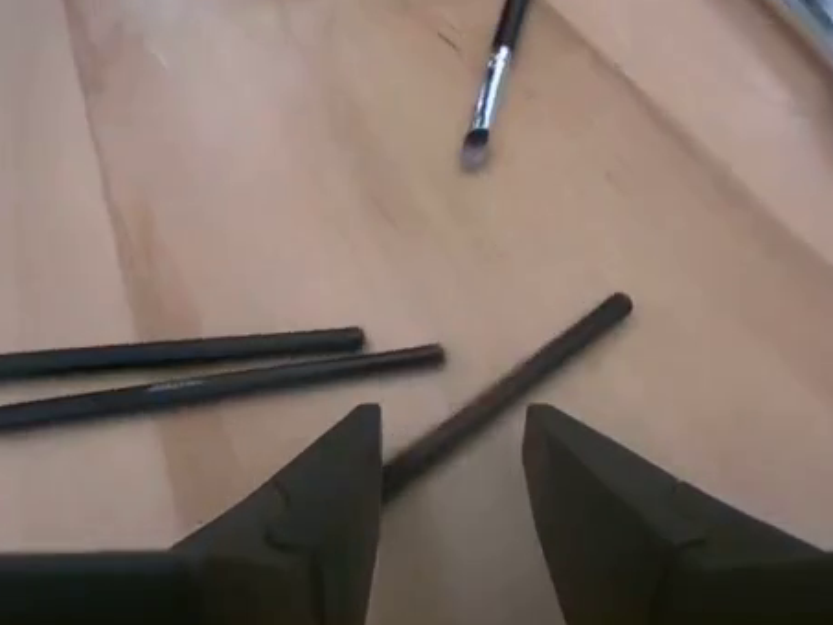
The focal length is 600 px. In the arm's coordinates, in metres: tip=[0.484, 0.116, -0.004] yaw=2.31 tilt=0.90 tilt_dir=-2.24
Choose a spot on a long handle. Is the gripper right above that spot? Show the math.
Long handle: pixel (181, 392)
Where the gripper would land: (462, 433)
Offset right in the picture ≈ -0.059 m
Offset up in the picture ≈ 0.012 m
Picture right, in the arm's axes = (cos(yaw), sin(yaw)) = (cos(2.31), sin(2.31)) = (-0.674, 0.739)
Picture up, in the arm's axes = (-sin(yaw), cos(yaw)) = (-0.739, -0.674)
Move = offset right × picture right + offset up × picture up = -0.059 × (-0.674, 0.739) + 0.012 × (-0.739, -0.674) = (0.031, -0.052) m
Target = tip + move = (0.484, 0.116) + (0.031, -0.052) = (0.515, 0.064) m
Distance to move = √(0.031² + (-0.052)²) = 0.061 m
Lined up (within 0.02 m)? 0.061 ≥ 0.02, so no
